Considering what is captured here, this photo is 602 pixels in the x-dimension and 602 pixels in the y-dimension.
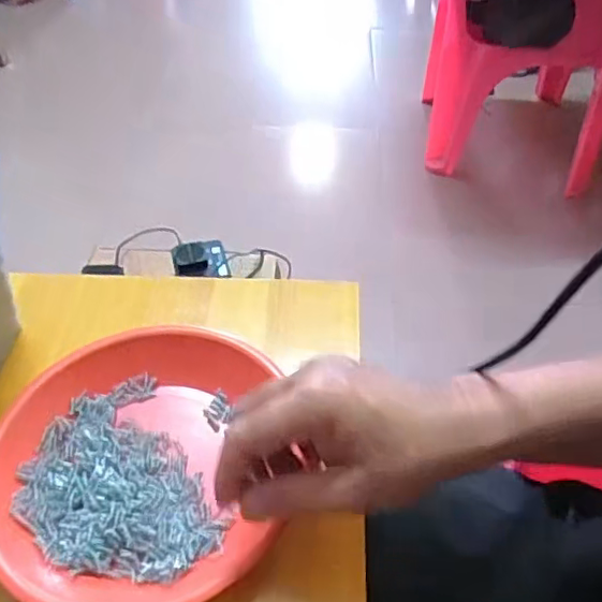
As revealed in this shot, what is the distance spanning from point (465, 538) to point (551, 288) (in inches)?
42.96

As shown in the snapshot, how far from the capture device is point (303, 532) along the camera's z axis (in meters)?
0.370

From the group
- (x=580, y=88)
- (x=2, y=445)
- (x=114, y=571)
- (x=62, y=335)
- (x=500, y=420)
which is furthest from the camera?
(x=580, y=88)

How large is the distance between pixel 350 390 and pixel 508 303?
1.162 m

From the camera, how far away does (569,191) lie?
1.361 m

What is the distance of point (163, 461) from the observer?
0.415m

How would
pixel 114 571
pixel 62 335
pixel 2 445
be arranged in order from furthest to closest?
pixel 62 335 → pixel 2 445 → pixel 114 571

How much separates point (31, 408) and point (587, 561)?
1.253 ft

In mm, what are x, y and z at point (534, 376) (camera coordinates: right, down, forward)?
(135, 43, 355)

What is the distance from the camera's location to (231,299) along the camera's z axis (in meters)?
0.529

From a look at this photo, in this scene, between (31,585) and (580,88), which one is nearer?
(31,585)

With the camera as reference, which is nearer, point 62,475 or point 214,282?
point 62,475

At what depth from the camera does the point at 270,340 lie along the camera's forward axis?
1.784ft

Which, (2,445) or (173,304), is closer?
(2,445)

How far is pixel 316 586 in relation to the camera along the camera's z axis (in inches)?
14.29

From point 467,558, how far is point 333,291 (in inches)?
9.05

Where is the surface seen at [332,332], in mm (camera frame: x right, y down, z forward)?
(28, 27, 547)

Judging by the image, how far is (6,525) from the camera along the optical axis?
14.83 inches

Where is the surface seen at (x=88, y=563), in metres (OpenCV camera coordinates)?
(-0.120, 0.149, 0.368)

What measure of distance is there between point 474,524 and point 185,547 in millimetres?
202

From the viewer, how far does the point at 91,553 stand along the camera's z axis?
370mm

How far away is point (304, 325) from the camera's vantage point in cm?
54.4

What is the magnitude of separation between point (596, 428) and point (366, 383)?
0.126 m
